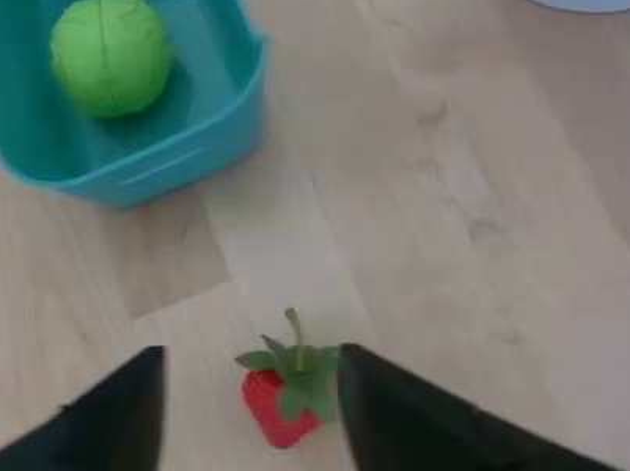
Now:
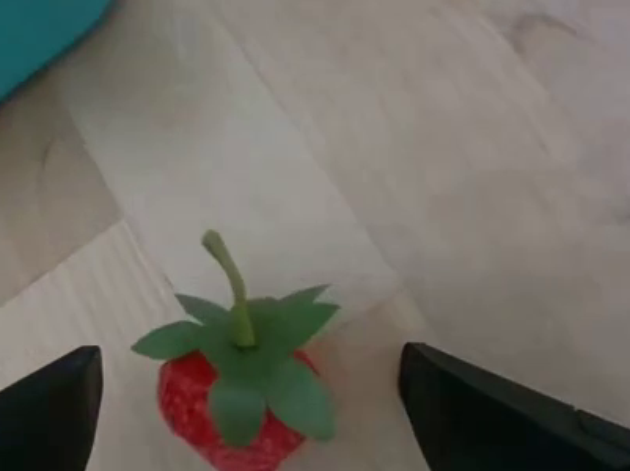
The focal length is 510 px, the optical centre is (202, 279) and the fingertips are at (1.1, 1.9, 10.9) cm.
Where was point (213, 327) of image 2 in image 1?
[283, 358]
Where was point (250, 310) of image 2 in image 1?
[302, 352]
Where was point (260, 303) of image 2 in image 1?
[306, 349]
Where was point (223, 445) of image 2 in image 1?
[277, 421]
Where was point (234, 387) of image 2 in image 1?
[291, 392]
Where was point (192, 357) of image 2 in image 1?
[270, 372]
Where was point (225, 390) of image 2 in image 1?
[285, 392]
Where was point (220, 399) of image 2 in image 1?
[282, 397]
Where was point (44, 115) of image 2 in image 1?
[187, 207]
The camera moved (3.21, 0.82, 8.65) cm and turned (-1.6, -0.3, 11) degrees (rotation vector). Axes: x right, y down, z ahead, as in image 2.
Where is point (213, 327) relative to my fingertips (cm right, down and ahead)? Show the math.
Same point in image 1: (283, 358)
Lens distortion: small
With the camera's turn undone = (283, 358) rotated by (1.6, 0.3, -11) degrees = (298, 327)
Shift in x = 298 - 213 = 85 px
Pixels from centre = 298 - 202 = 96 px
Depth = (focal length * move right - pixels from centre * move ahead) / shift = (510 * 3.21 - 96 * 8.65) / 85 = (1637.1 - 830.4) / 85 = 806.7 / 85 = 9.5 cm
Right of the camera = (x - centre x) * depth / focal length = (213 - 202) * 9.5 / 510 = 0.2 cm
Down from the camera = (y - centre y) * depth / focal length = (327 - 279) * 9.5 / 510 = 0.9 cm
From the fingertips = (right, down, depth) - fingertips = (0.2, 0.9, 9.5) - (1.1, 1.9, 10.9) = (-0.9, -1.0, -1.4) cm
Between the fingers? maybe
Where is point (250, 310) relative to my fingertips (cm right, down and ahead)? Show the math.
Same point in image 1: (302, 352)
Lens distortion: small
With the camera's turn undone = (302, 352) rotated by (1.6, 0.3, -11) degrees = (315, 317)
Shift in x = 315 - 250 = 65 px
Pixels from centre = 315 - 202 = 113 px
Depth = (focal length * move right - pixels from centre * move ahead) / shift = (510 * 3.21 - 113 * 8.65) / 65 = (1637.1 - 977.45) / 65 = 659.65 / 65 = 10.1 cm
Right of the camera = (x - centre x) * depth / focal length = (250 - 202) * 10.1 / 510 = 1.0 cm
Down from the camera = (y - centre y) * depth / focal length = (310 - 279) * 10.1 / 510 = 0.6 cm
From the fingertips = (right, down, depth) - fingertips = (1.0, 0.6, 10.1) - (1.1, 1.9, 10.9) = (-0.1, -1.3, -0.8) cm
Between the fingers? maybe
